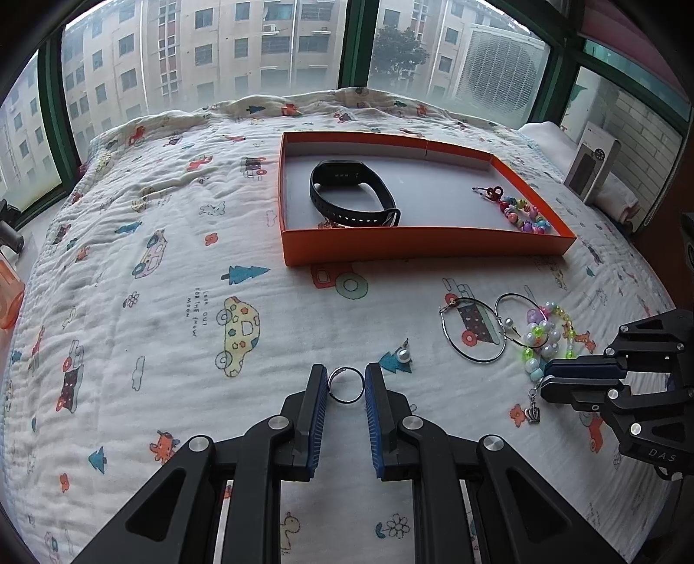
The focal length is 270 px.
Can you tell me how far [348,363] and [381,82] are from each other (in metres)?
0.557

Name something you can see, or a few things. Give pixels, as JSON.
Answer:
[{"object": "thin silver ring", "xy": [345, 385]}]

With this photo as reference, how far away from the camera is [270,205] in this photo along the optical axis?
0.708ft

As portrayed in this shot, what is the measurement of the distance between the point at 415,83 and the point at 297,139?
0.392 metres

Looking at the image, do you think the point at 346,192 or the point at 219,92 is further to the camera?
the point at 219,92

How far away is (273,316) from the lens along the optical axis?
0.152 meters

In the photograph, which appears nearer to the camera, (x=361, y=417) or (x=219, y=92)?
(x=361, y=417)

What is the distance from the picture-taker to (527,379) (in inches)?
5.46

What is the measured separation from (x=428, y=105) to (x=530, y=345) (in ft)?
1.812

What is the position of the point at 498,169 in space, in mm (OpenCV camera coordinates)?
(218, -191, 307)

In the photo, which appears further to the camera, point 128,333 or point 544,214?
point 544,214

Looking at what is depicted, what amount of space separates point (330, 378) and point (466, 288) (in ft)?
0.382

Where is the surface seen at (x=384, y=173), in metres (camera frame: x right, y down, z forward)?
(0.040, -0.140, 0.266)

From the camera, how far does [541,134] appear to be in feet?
1.525

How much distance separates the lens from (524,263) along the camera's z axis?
0.208 m

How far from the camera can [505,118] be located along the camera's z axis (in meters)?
0.537

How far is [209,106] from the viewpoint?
32.9 cm

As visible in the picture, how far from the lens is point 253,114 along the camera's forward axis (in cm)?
35.1
